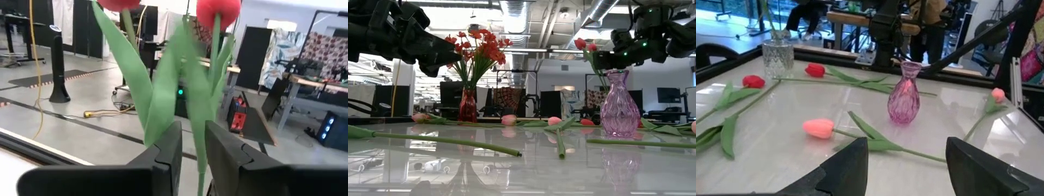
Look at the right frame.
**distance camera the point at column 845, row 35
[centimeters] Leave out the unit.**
209.0

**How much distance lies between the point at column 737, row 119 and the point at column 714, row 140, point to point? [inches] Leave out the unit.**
2.5

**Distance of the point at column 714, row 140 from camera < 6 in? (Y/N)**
N

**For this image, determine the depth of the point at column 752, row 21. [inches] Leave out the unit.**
178.3

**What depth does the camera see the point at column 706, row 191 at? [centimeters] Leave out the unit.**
25.0

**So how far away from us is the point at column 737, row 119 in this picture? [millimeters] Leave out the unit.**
379

